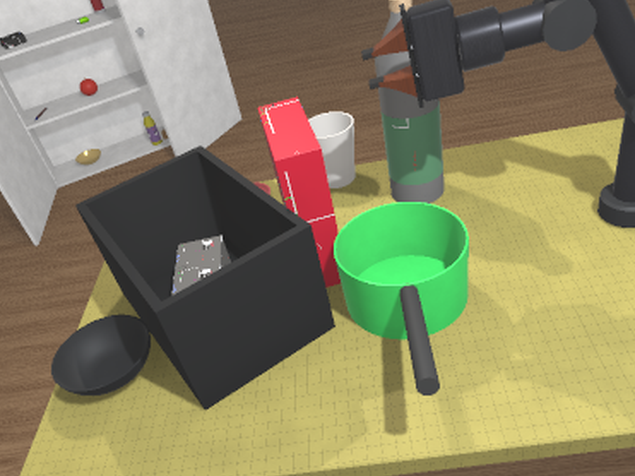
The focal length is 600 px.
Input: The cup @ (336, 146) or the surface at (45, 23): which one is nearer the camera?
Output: the cup @ (336, 146)
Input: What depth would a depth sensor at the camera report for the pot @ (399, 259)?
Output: 871 mm
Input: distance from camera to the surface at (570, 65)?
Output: 2618 mm
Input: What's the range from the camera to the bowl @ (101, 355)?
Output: 824 mm
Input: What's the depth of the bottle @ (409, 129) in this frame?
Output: 893 mm
